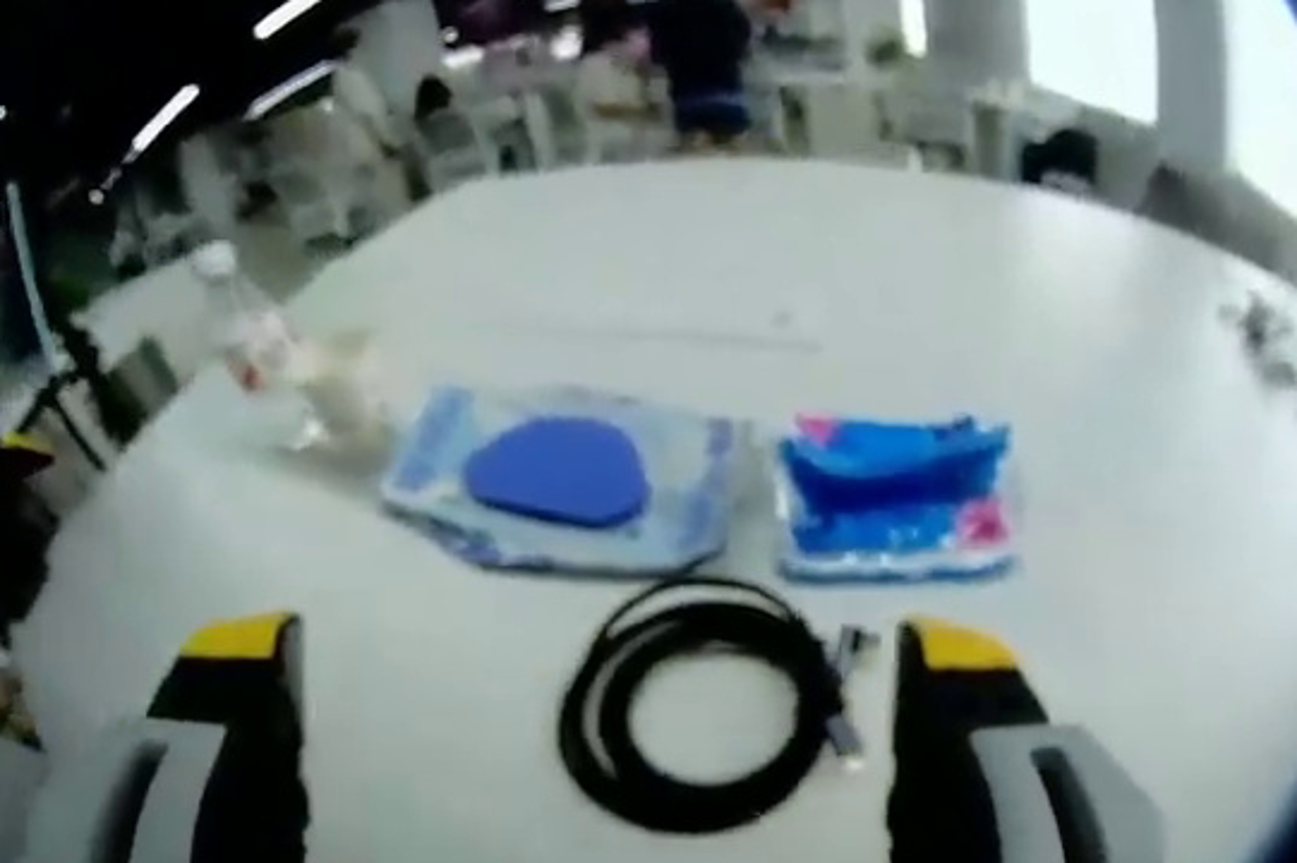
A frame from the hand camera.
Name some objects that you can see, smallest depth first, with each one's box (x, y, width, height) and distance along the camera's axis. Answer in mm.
coiled black cable: [559, 575, 285, 259]; 173 mm
blue and white packet: [772, 417, 245, 166]; 227 mm
blue and white packet: [381, 386, 362, 189]; 274 mm
clear plastic bottle: [192, 242, 187, 206]; 296 mm
white chair: [537, 84, 67, 79]; 2294 mm
white chair: [266, 156, 94, 89]; 2532 mm
white chair: [415, 108, 84, 84]; 2601 mm

